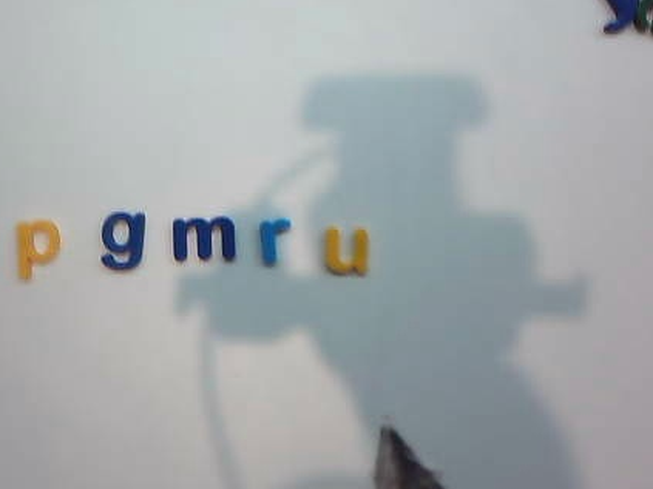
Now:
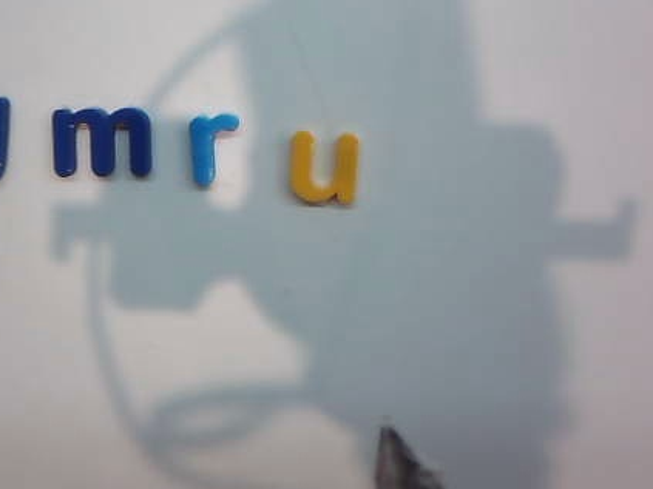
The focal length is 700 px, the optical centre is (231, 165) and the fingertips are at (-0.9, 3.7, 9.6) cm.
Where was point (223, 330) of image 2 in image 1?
[286, 362]
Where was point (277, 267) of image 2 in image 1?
[319, 317]
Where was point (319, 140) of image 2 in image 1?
[343, 233]
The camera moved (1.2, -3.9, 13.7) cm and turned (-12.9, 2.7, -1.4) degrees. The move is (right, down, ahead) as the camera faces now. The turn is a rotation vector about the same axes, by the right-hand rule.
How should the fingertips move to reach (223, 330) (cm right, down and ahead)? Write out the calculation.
Same point in image 1: (286, 362)
Lens distortion: small
With the camera's turn undone = (286, 362) rotated by (12.9, -2.7, 1.4) degrees = (249, 200)
Shift in y = 200 − 330 = -130 px
Pixels from centre = 200 − 165 = 35 px
Depth = (focal length × move down − pixels from centre × move ahead) ÷ shift = (700 × (-3.9) − 35 × 13.7) ÷ (-130) = (-2730 − 479.5) ÷ (-130) = -3209.5 ÷ (-130) = 24.7 cm
Right of the camera = (x − centre x) × depth ÷ focal length = (223 − 231) × 24.7 ÷ 700 = -0.3 cm
Down from the camera = (y − centre y) × depth ÷ focal length = (330 − 165) × 24.7 ÷ 700 = 5.8 cm
Offset = (right, down, depth) − fingertips = (-0.3, 5.8, 24.7) − (-0.9, 3.7, 9.6) = (0.6, 2.1, 15.1) cm
Between the fingers? no
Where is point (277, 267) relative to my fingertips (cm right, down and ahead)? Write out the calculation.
Same point in image 1: (319, 317)
Lens distortion: small
With the camera's turn undone = (319, 317) rotated by (12.9, -2.7, 1.4) degrees = (282, 158)
Shift in y = 158 − 267 = -109 px
Pixels from centre = 158 − 165 = -7 px
Depth = (focal length × move down − pixels from centre × move ahead) ÷ shift = (700 × (-3.9) − (-7) × 13.7) ÷ (-109) = (-2730 − (-95.9)) ÷ (-109) = -2634.1 ÷ (-109) = 24.2 cm
Right of the camera = (x − centre x) × depth ÷ focal length = (277 − 231) × 24.2 ÷ 700 = 1.6 cm
Down from the camera = (y − centre y) × depth ÷ focal length = (267 − 165) × 24.2 ÷ 700 = 3.5 cm
Offset = (right, down, depth) − fingertips = (1.6, 3.5, 24.2) − (-0.9, 3.7, 9.6) = (2.5, -0.2, 14.6) cm
Between the fingers? no
